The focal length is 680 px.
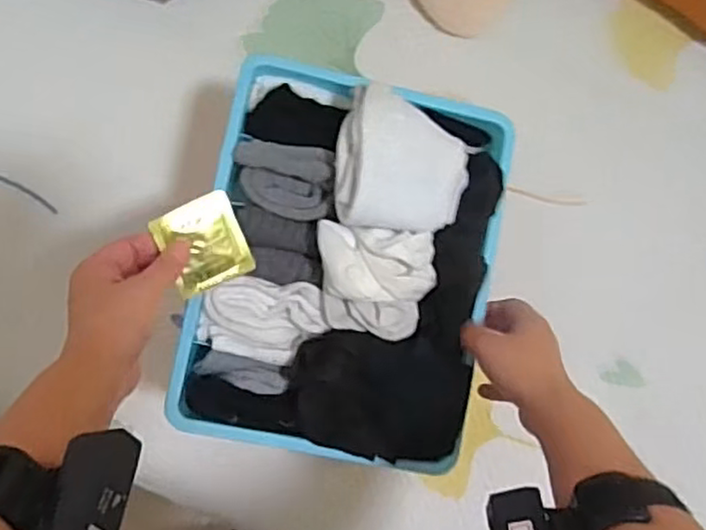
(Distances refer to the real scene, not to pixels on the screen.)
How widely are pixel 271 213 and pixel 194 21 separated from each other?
32.0 centimetres

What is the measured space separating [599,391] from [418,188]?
410 millimetres

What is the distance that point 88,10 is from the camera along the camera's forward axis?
2.360 feet

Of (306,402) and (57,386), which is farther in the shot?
(306,402)

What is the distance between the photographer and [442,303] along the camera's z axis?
549 mm

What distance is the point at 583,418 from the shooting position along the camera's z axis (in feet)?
1.481

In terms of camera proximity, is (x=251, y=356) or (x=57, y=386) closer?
(x=57, y=386)

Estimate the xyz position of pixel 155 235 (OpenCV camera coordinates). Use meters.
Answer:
(-0.146, -0.022, 0.505)

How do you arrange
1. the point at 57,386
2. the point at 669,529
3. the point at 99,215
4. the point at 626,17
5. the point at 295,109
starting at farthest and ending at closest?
the point at 626,17 > the point at 99,215 > the point at 295,109 > the point at 57,386 > the point at 669,529

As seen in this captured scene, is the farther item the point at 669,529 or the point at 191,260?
the point at 191,260

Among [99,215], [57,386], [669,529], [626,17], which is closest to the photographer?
[669,529]

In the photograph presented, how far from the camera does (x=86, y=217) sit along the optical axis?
69.9cm

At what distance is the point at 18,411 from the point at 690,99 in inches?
30.01

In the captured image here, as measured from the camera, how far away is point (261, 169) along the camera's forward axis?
1.767ft

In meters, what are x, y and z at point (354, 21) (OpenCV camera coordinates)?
(0.002, -0.267, 0.741)

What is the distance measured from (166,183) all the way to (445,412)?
0.380 m

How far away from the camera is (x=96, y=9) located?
72.1 centimetres

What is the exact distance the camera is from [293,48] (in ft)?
2.426

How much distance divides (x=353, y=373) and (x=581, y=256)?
39.7 cm

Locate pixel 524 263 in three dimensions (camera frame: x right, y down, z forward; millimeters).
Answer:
(206, -2, 820)

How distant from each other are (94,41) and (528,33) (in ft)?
1.584

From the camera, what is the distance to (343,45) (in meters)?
0.745

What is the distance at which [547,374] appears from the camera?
0.479 metres
